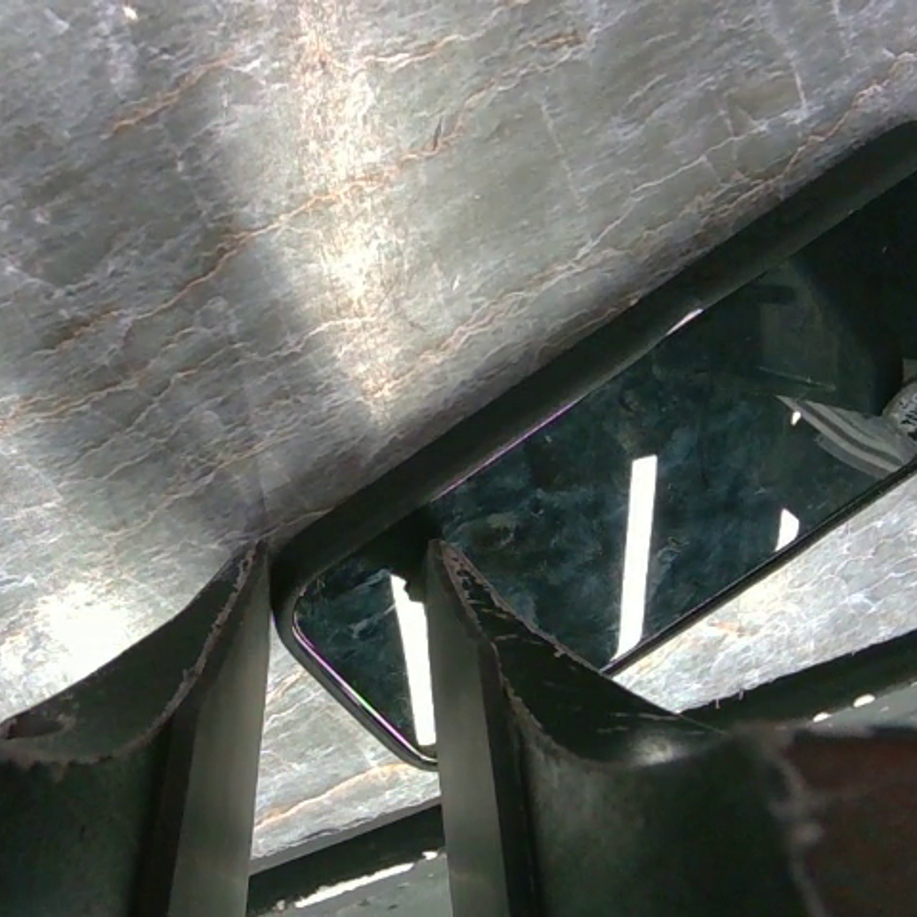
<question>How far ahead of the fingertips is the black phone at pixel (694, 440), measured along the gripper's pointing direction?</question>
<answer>0.8 in</answer>
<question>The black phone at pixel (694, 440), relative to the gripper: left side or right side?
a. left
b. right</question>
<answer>b</answer>
